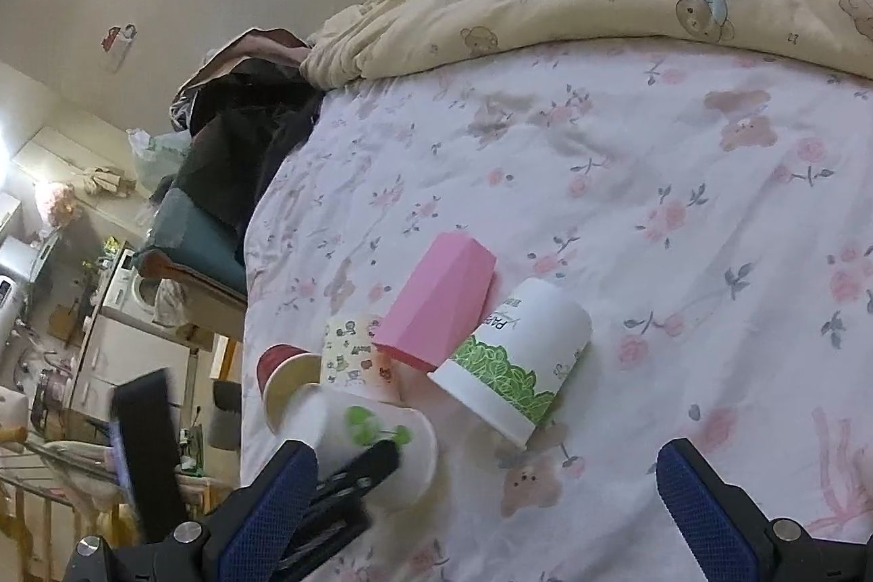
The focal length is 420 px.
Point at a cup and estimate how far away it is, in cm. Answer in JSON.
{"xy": [508, 371], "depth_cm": 21.3}
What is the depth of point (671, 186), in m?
0.25
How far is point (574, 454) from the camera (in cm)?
22.6
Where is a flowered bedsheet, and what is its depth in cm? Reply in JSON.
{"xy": [801, 258], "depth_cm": 17.6}
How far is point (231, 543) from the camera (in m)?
0.06
